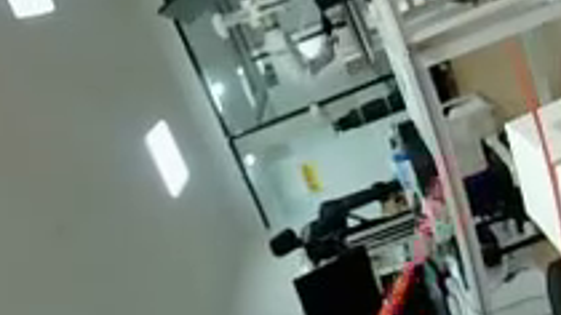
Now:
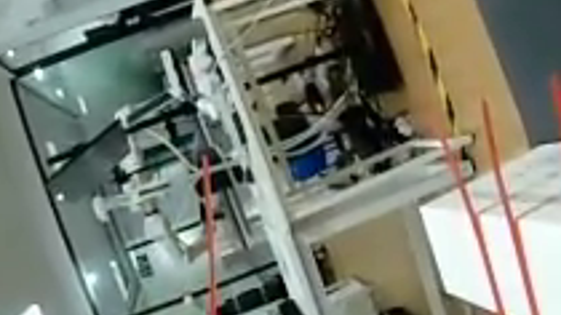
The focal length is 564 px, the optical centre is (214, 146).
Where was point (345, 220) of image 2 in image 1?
[463, 44]
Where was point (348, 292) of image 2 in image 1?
[470, 109]
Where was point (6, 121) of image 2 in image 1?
out of view
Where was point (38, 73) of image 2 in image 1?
out of view
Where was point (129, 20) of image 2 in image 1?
out of view
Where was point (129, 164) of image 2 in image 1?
out of view
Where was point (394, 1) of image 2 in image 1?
out of view
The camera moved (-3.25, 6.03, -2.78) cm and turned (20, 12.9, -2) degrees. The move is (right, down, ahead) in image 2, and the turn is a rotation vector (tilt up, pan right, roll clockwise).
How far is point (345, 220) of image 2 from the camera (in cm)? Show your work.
Match in image 1: (463, 44)
Lens distortion: too large to triangulate
Estimated depth ≈ 183.9 cm
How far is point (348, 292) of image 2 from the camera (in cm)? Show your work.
Match in image 1: (470, 109)
Lens distortion: too large to triangulate
Estimated depth ≈ 388.0 cm
